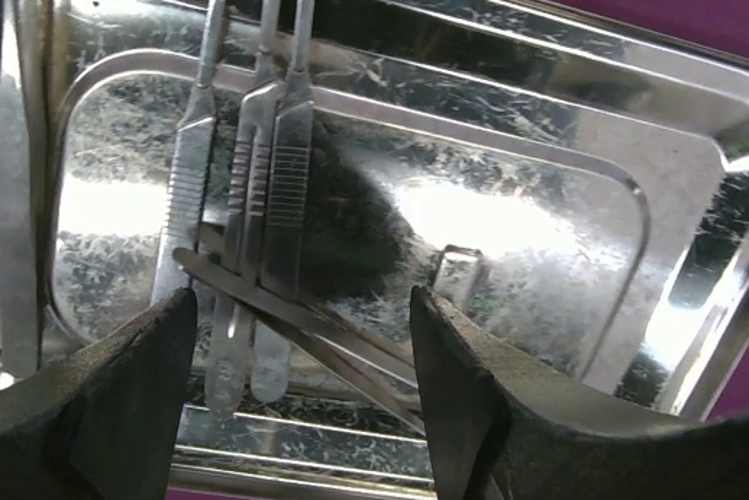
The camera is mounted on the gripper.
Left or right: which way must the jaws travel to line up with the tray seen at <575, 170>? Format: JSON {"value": "right"}
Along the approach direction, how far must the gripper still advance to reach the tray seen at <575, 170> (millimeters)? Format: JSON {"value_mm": 32}
